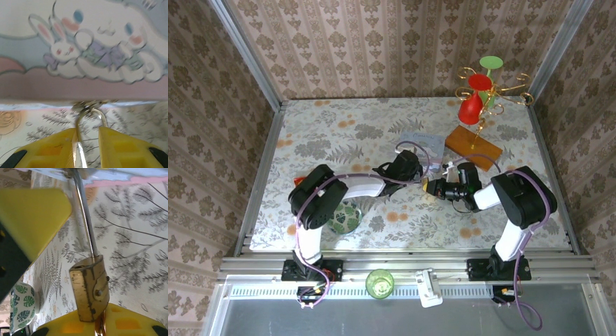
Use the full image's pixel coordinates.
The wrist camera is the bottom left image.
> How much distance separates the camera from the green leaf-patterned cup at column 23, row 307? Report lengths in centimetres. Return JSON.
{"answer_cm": 28.7}
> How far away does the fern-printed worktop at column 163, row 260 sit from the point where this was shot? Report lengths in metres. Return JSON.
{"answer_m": 0.078}
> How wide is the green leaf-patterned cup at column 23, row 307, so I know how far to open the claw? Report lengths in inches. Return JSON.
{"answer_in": 2.3}
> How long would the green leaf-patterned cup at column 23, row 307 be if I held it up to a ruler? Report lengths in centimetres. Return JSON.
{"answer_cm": 9.3}
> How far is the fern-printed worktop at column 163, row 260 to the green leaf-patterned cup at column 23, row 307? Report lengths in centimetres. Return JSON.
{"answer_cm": 29.8}
